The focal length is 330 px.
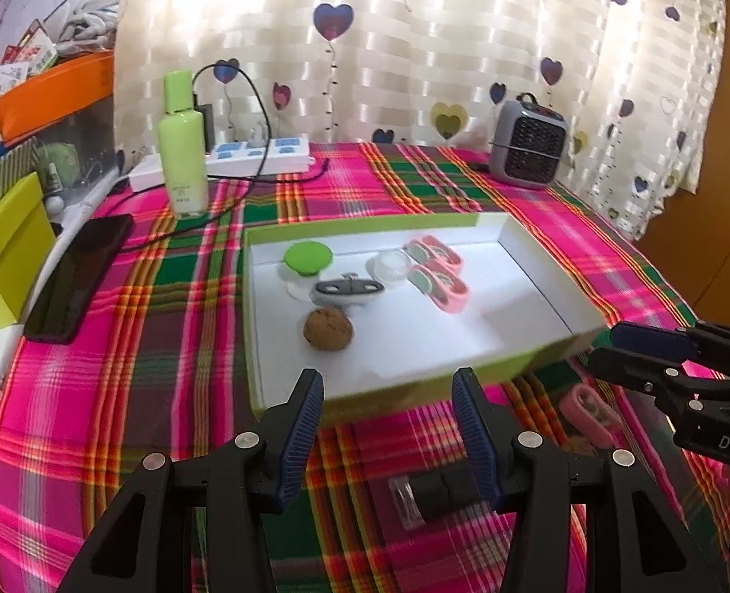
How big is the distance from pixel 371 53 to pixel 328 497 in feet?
1.818

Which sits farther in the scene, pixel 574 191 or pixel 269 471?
pixel 574 191

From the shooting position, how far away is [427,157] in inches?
18.97

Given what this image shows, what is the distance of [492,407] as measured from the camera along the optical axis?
8.9cm

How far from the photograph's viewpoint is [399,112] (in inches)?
19.86

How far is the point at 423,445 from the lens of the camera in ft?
0.532

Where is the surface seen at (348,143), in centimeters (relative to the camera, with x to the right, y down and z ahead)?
(-3.1, -25.0, 49.3)

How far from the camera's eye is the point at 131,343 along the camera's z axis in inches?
7.41

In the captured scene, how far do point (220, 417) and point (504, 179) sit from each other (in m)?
0.464

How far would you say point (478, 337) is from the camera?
22.0 cm

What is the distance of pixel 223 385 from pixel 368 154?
39.9 cm

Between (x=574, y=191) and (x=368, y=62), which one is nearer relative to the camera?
(x=368, y=62)

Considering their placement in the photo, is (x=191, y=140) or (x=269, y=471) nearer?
(x=269, y=471)

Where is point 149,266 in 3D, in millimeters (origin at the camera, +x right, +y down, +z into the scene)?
(-190, -25, 242)

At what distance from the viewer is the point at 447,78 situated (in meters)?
0.478

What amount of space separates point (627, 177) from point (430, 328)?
907 millimetres

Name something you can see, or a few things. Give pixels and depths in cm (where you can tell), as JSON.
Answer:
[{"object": "green bottle", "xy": [183, 145], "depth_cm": 24.8}, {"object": "dark phone", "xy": [77, 278]}, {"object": "small grey heater", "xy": [531, 148], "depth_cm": 39.1}, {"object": "small clear jar", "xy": [391, 266]}, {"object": "small black-and-clear jar", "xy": [430, 498]}, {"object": "yellow-green box", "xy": [0, 273]}]

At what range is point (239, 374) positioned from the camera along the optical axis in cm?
18.3
